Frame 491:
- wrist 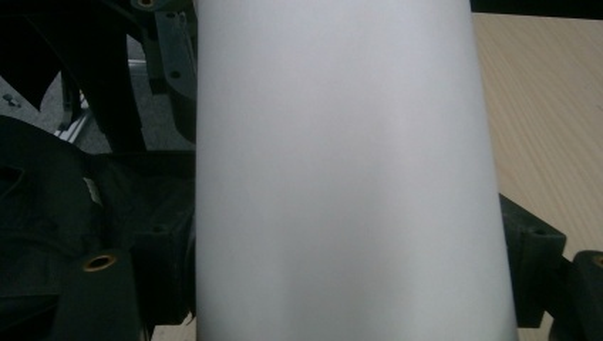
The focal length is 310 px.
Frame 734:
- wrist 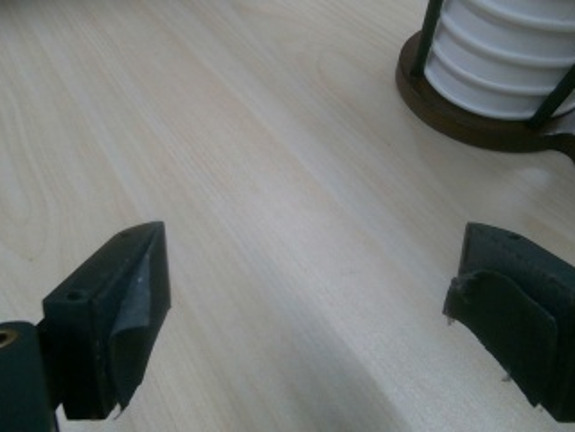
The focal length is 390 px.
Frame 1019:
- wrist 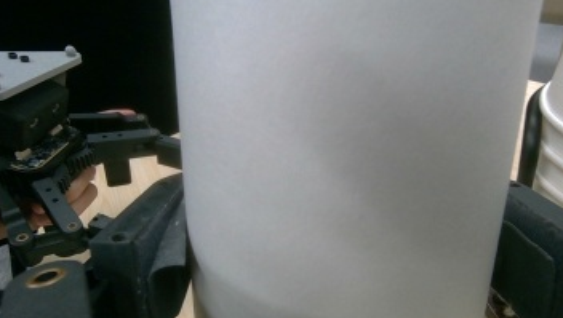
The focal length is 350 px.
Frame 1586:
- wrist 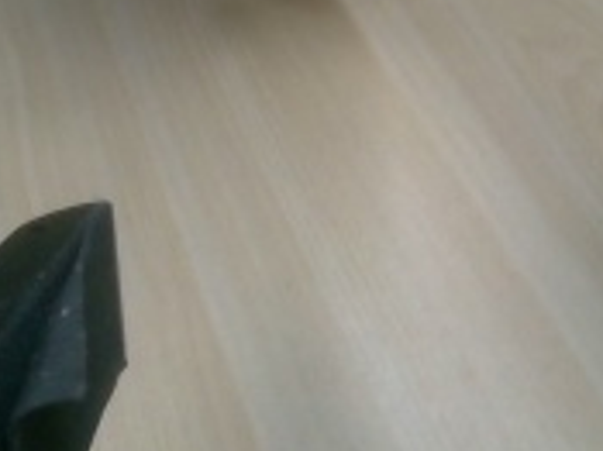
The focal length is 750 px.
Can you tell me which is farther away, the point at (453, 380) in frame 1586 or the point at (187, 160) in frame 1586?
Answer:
The point at (187, 160) in frame 1586.
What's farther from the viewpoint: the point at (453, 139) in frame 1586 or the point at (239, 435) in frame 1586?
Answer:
The point at (453, 139) in frame 1586.
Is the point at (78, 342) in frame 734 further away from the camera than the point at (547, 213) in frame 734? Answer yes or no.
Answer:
No.
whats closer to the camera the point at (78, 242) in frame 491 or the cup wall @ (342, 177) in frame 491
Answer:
The cup wall @ (342, 177) in frame 491.
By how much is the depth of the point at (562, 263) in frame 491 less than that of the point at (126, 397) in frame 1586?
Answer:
10.8 cm.
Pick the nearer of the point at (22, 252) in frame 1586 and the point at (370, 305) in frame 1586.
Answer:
The point at (22, 252) in frame 1586.
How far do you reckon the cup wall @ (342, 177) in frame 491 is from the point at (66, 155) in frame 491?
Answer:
37.2 cm.
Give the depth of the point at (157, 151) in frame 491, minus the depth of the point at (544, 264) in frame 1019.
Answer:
40.2 cm.
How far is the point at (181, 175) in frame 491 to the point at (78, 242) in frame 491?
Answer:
16.4 cm.
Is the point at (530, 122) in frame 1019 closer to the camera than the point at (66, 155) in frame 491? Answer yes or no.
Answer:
Yes.
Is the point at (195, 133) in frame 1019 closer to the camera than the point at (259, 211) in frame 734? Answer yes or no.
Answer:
Yes.
